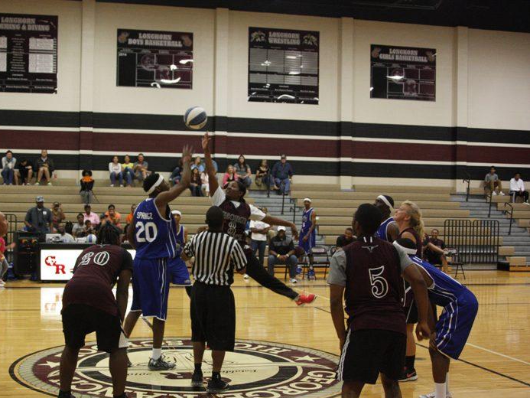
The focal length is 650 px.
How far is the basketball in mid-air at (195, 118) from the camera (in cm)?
820.3
